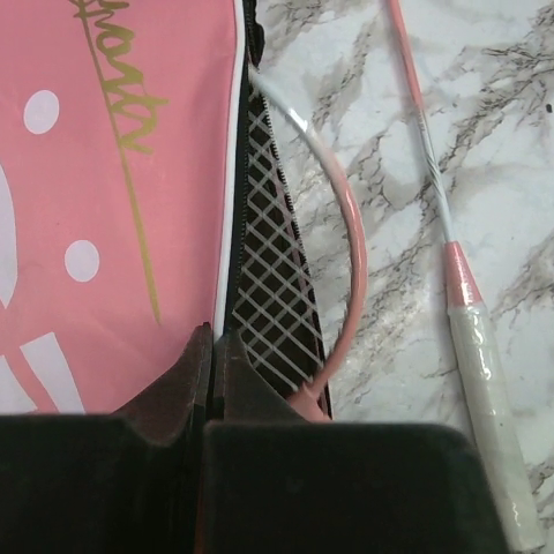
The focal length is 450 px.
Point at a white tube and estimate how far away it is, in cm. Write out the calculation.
Location: (478, 354)
Endpoints: (475, 432), (513, 423)
Apparent span = √((513 - 475)² + (432 - 423)²) = 39 px
Actual span ≈ 2.5 cm
Distance = focal length × actual span / apparent span = 450 × 2.5 / 39 = 28.8 cm
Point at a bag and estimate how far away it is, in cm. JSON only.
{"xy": [72, 162], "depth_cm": 21.3}
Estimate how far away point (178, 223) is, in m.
0.178
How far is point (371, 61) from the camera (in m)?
0.324
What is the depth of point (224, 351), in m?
0.121
